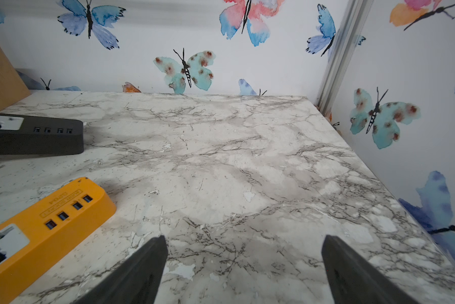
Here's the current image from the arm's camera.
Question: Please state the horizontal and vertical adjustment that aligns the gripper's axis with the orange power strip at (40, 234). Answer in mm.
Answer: 178 mm left, 42 mm down

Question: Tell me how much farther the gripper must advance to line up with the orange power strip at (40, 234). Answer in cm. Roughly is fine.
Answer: 4 cm

